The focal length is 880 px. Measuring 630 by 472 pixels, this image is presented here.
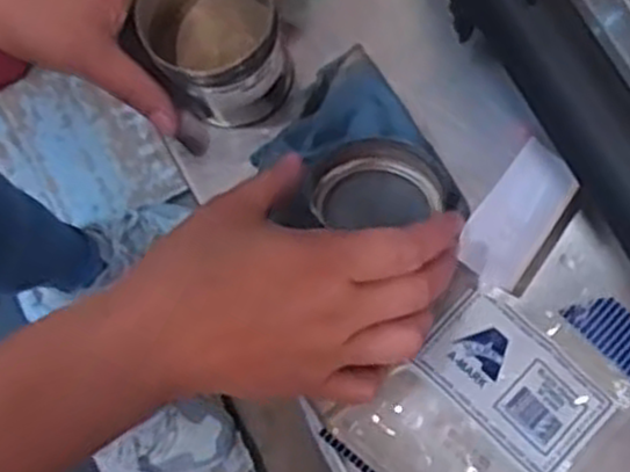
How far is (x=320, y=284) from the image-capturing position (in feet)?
1.196

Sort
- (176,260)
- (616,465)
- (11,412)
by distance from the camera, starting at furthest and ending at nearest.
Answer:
(616,465)
(176,260)
(11,412)

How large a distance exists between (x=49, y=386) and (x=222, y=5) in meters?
0.231

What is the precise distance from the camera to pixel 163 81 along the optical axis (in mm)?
468

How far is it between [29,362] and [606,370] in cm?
26.8

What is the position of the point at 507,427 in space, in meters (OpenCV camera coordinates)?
(0.095, 0.094, 0.419)

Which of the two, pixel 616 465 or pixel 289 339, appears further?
pixel 616 465

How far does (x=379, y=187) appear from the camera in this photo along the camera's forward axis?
0.454m

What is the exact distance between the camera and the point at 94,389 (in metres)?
0.335

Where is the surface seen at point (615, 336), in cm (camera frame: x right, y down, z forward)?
(15.2, 5.1, 42.9)

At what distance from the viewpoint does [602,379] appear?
42.4cm

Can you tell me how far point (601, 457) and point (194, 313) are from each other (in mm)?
216

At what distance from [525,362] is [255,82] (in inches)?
7.70

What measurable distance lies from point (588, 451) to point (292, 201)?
0.191m

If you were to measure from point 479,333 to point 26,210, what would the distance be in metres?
0.558

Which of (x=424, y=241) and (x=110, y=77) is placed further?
(x=110, y=77)

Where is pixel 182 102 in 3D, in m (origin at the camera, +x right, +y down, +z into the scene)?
(-0.069, -0.071, 0.484)

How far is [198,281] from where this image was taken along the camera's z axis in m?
0.352

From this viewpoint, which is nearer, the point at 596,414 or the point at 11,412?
the point at 11,412

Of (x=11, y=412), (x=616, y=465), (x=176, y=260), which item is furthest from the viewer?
(x=616, y=465)

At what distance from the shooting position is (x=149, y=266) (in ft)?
1.210

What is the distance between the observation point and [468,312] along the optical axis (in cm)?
43.6

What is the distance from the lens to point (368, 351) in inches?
14.98
